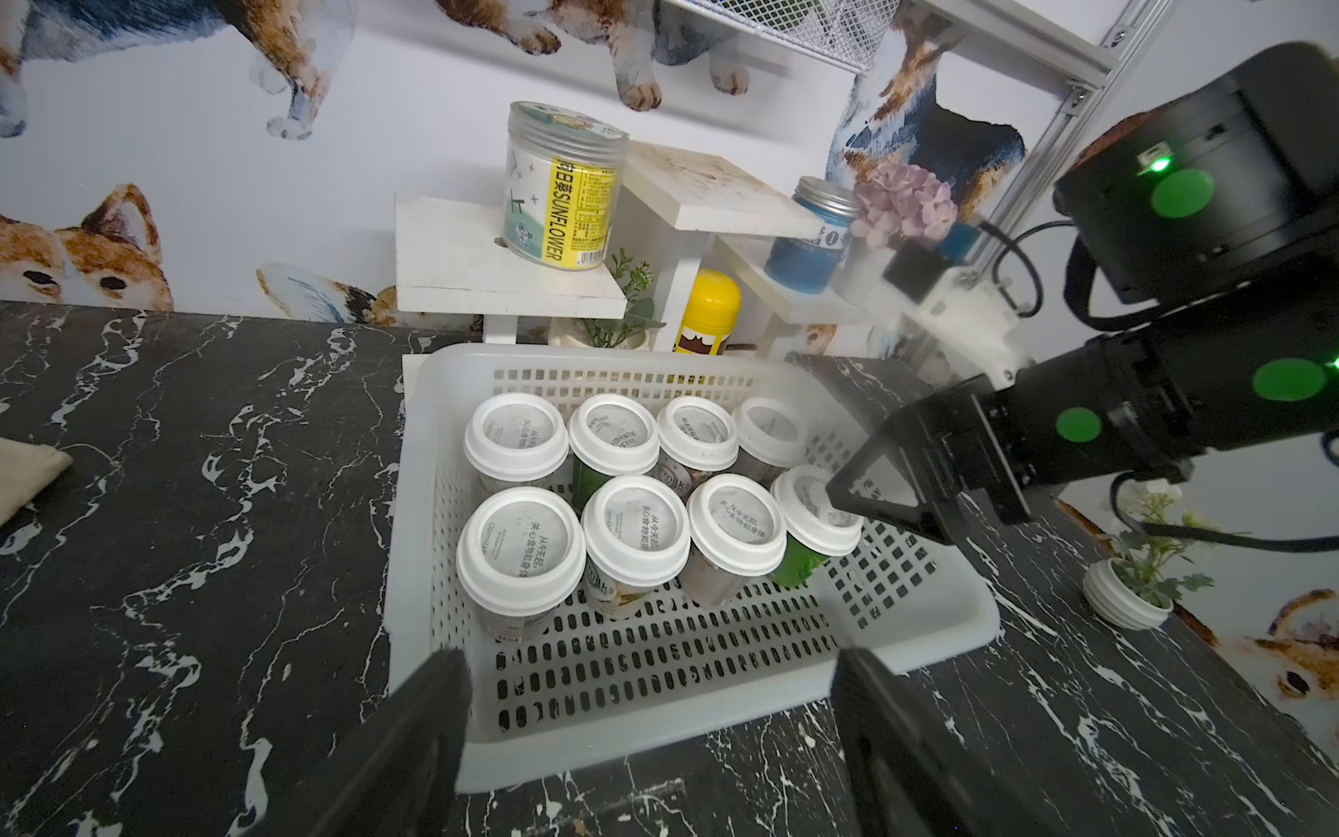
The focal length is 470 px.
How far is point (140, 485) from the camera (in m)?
0.314
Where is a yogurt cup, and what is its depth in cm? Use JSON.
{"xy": [523, 542], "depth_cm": 26.7}
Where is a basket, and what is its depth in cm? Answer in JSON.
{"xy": [607, 690], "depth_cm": 29.2}
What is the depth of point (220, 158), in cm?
40.5
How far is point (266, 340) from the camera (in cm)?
44.5
